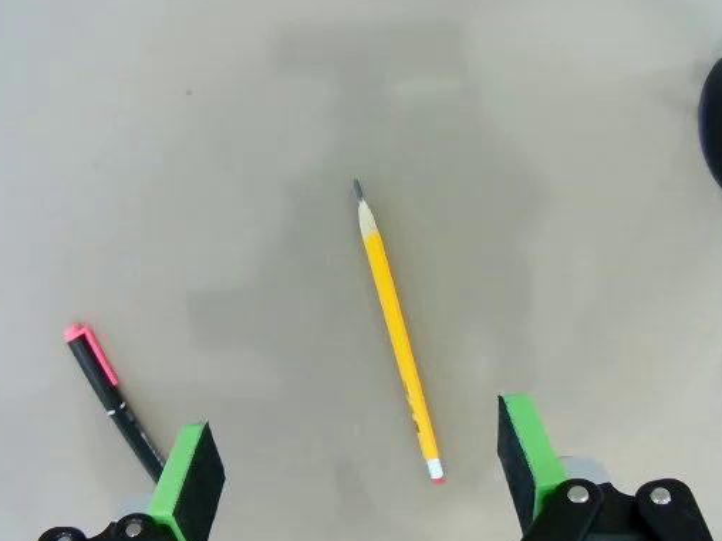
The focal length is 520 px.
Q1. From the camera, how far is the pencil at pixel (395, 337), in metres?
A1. 0.231 m

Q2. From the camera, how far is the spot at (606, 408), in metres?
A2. 0.249 m

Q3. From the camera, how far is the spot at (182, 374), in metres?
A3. 0.245 m

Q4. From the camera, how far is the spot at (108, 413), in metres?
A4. 0.241 m

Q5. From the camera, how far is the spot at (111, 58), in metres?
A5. 0.205 m

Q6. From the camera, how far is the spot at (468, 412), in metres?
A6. 0.249 m

